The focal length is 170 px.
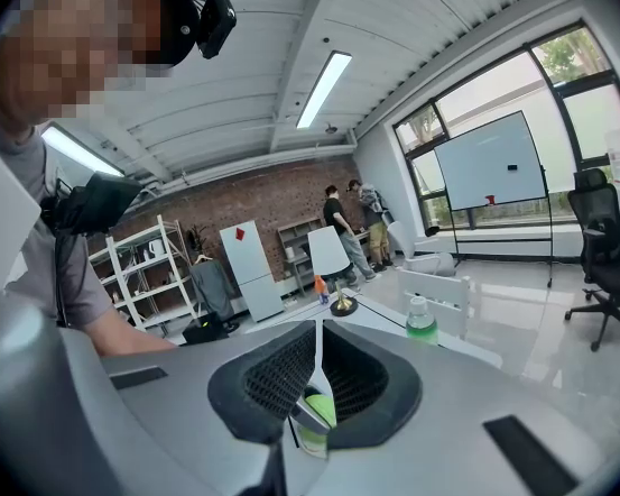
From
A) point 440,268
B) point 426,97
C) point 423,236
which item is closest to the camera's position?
point 440,268

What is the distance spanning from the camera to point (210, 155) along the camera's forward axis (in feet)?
8.045

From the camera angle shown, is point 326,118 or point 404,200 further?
point 404,200

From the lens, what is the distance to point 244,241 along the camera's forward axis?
2372mm

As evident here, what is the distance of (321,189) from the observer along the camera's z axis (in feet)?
11.013

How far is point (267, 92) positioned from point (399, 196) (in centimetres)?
271.8

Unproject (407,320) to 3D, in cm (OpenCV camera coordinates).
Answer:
(19.0, 14.4, 29.2)

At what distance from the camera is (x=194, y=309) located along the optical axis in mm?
2407

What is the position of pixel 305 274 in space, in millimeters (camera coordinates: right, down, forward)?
(-87, 506, 3219)

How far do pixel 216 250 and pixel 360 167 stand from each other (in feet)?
11.233

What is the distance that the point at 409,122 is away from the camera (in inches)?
89.87

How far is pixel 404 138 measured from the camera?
2539mm

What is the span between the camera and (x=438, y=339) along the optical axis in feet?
1.235

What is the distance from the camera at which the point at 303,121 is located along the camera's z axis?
6.126ft

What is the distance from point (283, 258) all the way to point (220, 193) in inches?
65.50

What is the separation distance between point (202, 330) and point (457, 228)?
3.938 m

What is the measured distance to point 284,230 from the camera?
10.176 feet

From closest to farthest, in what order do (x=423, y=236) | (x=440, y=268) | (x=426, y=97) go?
(x=440, y=268), (x=426, y=97), (x=423, y=236)

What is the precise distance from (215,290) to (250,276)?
578 millimetres

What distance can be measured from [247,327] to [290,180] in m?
2.725

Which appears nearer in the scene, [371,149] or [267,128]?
[267,128]

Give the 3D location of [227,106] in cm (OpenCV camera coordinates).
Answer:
(-100.8, -167.5, 153.5)

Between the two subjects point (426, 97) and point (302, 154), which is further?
point (302, 154)
